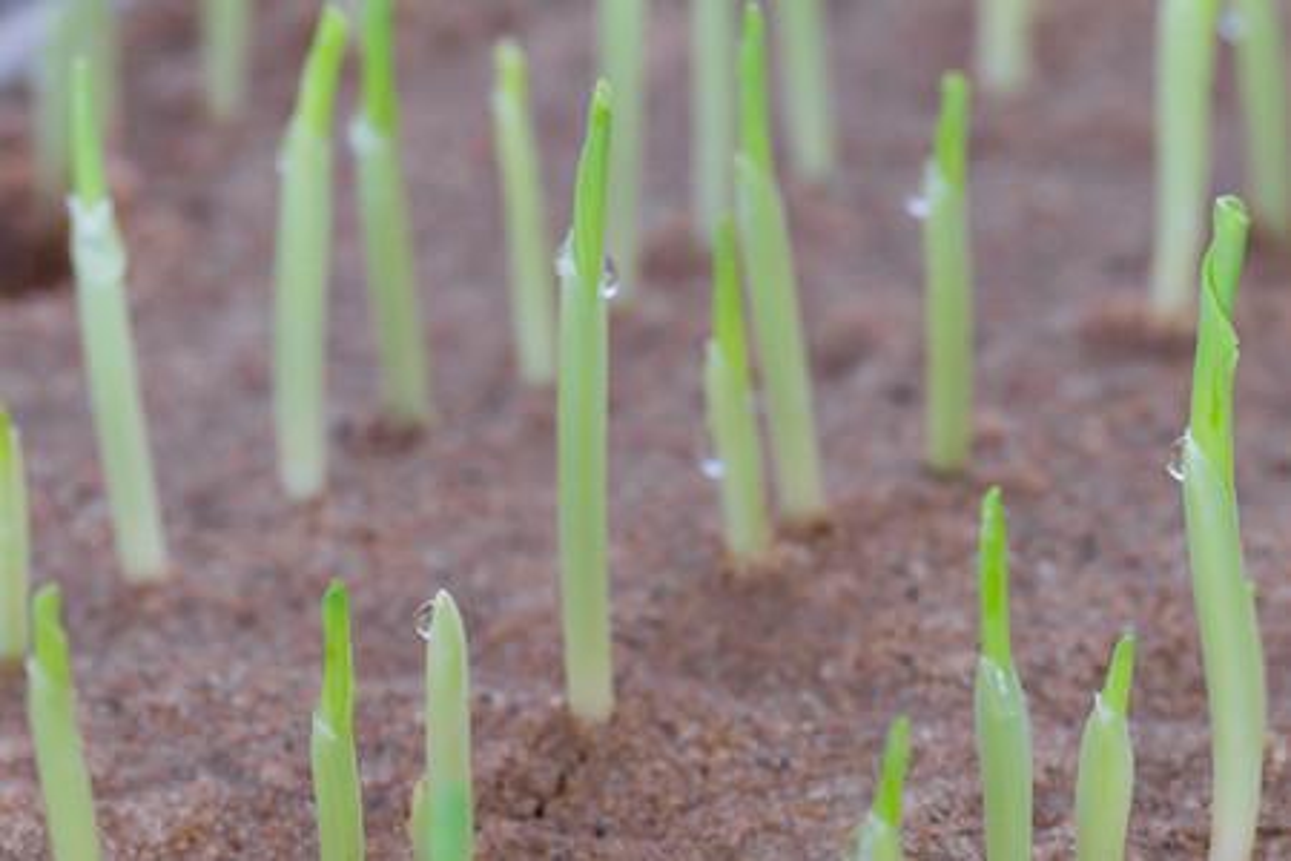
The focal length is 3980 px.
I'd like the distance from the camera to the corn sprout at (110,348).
318 millimetres

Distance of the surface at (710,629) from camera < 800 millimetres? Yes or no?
yes

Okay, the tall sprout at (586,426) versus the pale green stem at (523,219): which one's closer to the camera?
the tall sprout

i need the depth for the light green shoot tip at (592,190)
276 millimetres

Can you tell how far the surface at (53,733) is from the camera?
269 millimetres

